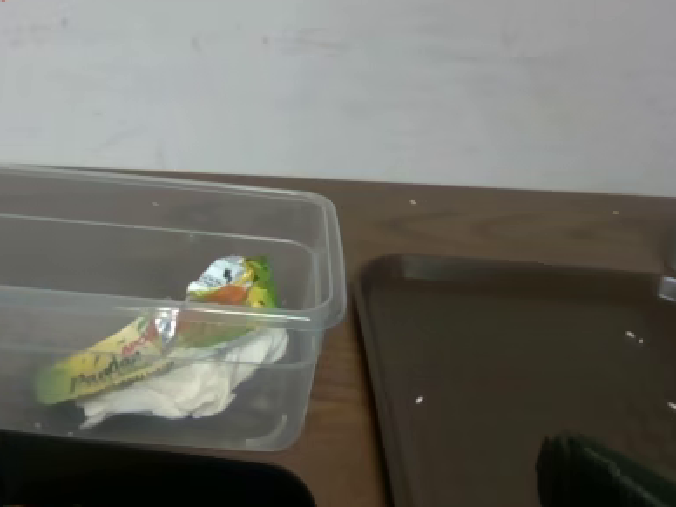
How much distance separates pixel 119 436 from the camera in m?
0.275

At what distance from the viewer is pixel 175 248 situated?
35.3cm

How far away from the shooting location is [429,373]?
14.40 inches

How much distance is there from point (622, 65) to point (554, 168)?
0.395 ft

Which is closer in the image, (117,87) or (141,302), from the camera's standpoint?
(141,302)

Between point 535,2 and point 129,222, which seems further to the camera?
point 535,2

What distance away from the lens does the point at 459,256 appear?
48.1 centimetres

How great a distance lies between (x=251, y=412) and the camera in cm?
27.3

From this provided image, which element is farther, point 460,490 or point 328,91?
point 328,91

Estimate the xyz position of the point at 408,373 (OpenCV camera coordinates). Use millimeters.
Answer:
(43, 76, 363)

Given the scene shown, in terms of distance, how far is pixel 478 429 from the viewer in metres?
0.332

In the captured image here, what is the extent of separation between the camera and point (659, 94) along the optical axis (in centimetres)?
64.0

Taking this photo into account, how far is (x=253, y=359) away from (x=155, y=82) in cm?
39.0

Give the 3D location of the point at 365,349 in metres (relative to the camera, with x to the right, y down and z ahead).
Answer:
(0.017, 0.063, 0.375)

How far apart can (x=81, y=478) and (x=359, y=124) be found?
45.2 centimetres

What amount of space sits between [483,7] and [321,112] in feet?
0.601

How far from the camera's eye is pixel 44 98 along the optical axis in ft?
1.750

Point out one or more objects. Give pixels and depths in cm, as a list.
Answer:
- tissue (190,389): 25.9 cm
- wrapper (152,345): 24.2 cm
